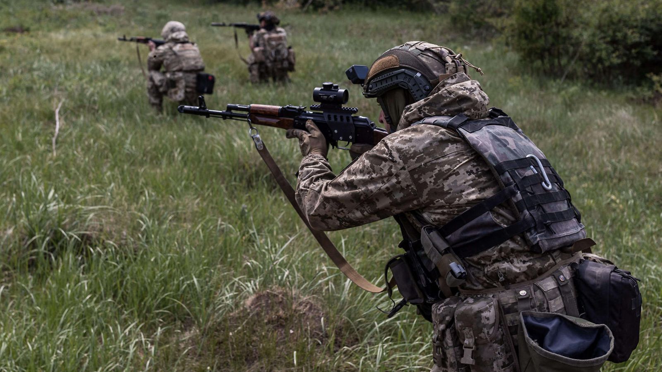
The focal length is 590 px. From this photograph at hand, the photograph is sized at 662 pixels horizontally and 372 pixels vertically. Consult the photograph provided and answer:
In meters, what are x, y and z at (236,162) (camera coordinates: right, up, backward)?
(-0.96, 0.24, -6.02)

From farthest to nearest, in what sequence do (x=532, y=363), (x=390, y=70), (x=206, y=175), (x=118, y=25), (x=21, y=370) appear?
(x=118, y=25) → (x=206, y=175) → (x=21, y=370) → (x=390, y=70) → (x=532, y=363)

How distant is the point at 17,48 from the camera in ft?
41.8

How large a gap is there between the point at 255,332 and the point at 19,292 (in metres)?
1.67

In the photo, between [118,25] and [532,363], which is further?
[118,25]

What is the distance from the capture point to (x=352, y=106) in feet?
29.1

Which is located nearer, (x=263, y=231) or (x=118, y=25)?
(x=263, y=231)

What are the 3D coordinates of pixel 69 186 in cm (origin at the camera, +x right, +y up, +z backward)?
(-225, -1, -509)

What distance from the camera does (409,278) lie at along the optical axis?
97.5 inches

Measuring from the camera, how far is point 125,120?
7668 millimetres

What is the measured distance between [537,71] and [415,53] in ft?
35.3

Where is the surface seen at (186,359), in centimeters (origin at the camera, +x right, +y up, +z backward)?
(-82, -99, -336)

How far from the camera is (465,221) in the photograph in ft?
7.17

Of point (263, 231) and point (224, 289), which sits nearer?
point (224, 289)

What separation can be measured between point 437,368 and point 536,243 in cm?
68

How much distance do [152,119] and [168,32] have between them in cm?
151

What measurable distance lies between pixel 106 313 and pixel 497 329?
2.51 metres

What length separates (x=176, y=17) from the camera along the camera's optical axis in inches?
889

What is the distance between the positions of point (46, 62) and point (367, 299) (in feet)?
30.4

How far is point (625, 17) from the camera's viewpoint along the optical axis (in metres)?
11.2

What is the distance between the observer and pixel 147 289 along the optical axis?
386cm

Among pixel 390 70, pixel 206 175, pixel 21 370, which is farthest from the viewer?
pixel 206 175

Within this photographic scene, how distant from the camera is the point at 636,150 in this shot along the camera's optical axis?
736 centimetres
